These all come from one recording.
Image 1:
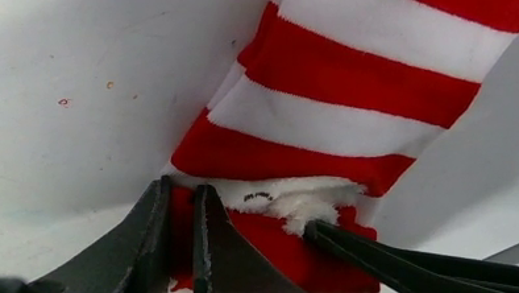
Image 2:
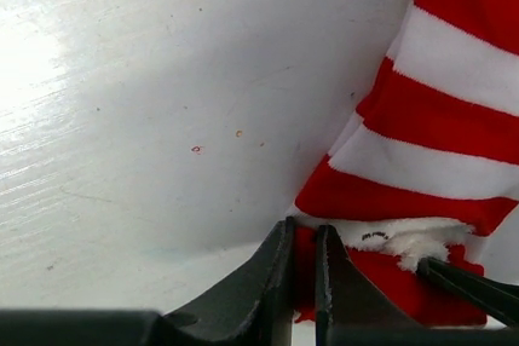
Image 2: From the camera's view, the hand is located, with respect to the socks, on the left.
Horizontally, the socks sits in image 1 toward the right.
